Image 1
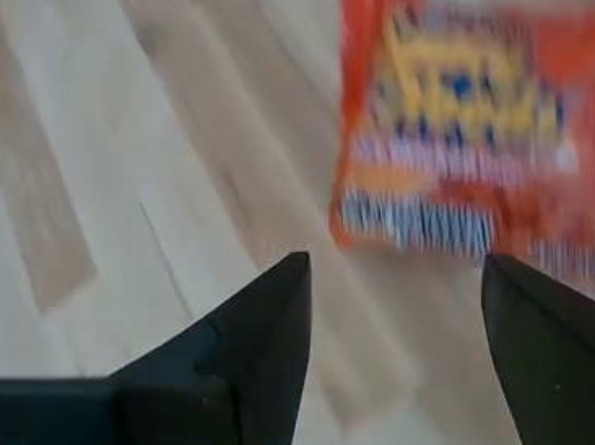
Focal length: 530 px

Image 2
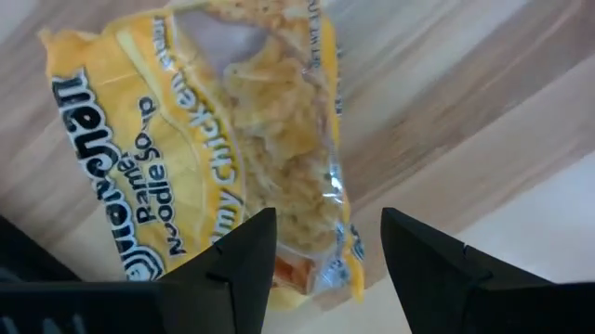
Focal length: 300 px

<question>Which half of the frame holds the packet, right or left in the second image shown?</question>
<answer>Left.</answer>
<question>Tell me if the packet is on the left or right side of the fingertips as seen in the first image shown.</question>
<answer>Right.</answer>
